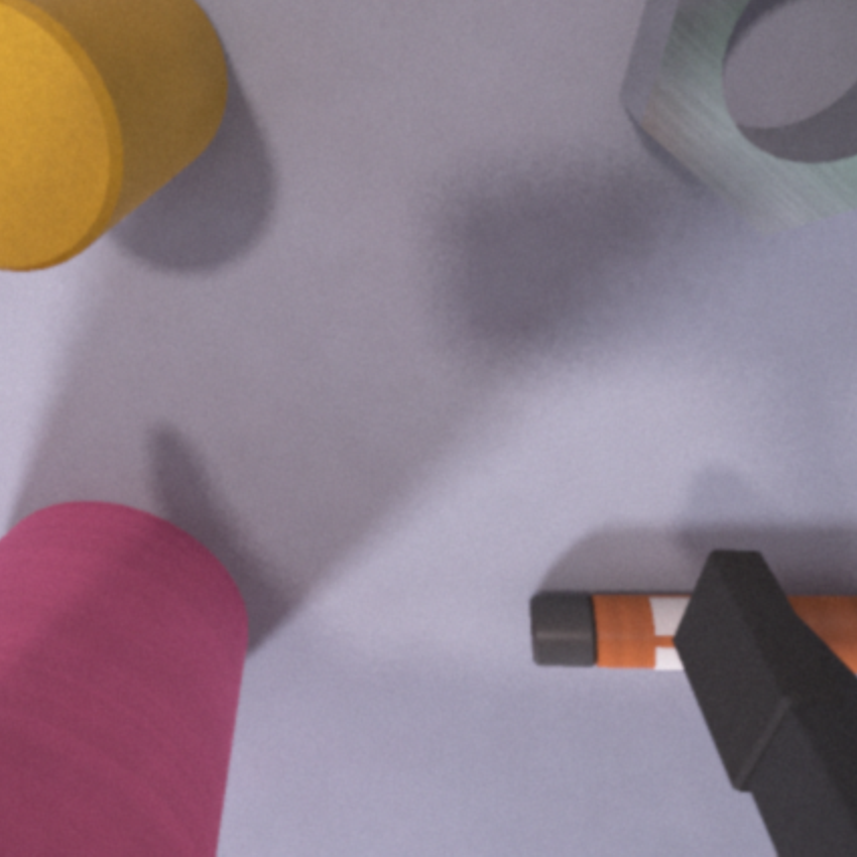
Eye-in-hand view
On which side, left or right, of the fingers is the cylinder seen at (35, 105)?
Left
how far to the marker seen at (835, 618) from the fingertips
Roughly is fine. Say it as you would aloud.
Eleven centimetres
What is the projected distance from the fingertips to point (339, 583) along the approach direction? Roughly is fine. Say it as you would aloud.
Five centimetres
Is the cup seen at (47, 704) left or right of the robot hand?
Left
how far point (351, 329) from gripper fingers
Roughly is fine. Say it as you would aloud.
Six centimetres
